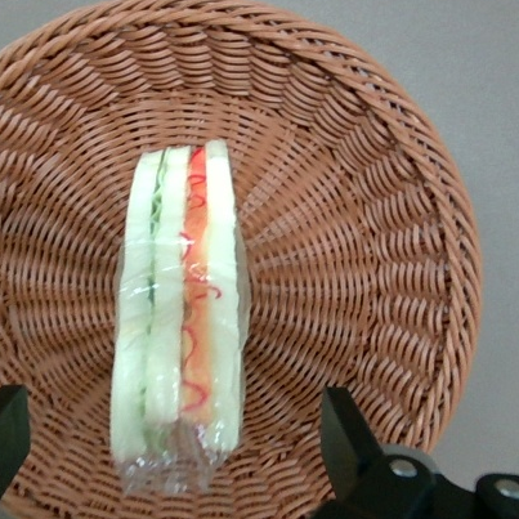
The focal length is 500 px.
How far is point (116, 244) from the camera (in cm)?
28.3
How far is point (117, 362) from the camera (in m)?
0.183
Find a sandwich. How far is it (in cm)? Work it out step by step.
Location: (179, 304)
Opposite edges: (171, 492), (192, 146)
Apparent size = √((192 - 171)² + (492 - 146)²) = 347 px
True size ≈ 14.0 cm
Depth = focal length × true size / apparent size = 500 × 14.0 / 347 = 20.2 cm
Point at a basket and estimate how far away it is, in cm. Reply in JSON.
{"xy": [356, 242], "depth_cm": 27.8}
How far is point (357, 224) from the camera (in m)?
0.277
